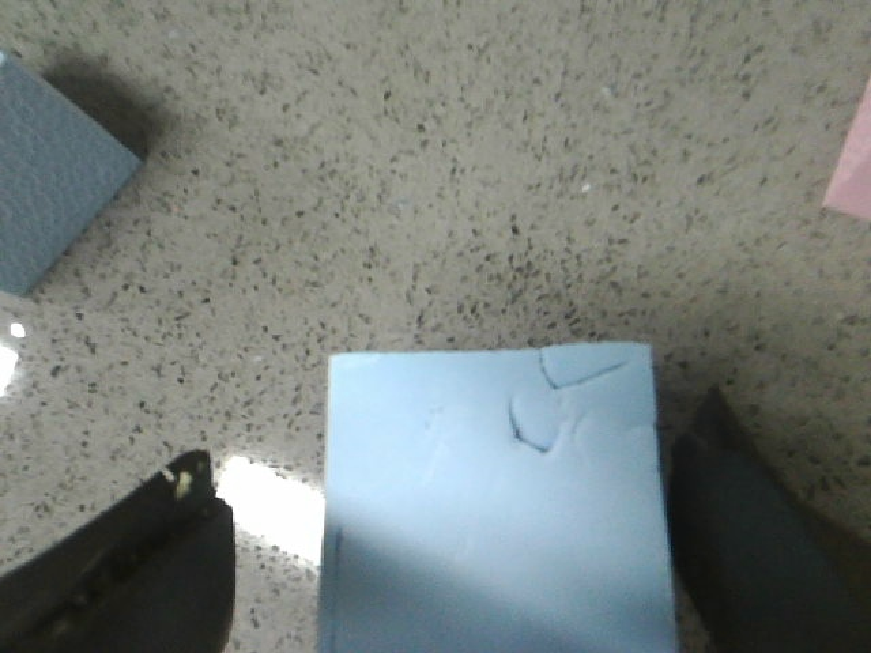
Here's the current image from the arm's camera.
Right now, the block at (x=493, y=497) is 0.008 m from the gripper tips.
